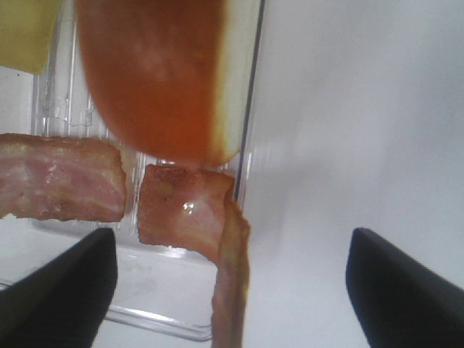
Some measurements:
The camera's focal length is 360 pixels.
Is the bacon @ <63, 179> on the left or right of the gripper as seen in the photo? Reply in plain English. The side of the gripper that the bacon @ <63, 179> is on is the left.
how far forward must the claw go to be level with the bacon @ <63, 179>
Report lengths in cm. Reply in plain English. To be level with the bacon @ <63, 179>, the gripper must still advance 7.6 centimetres.
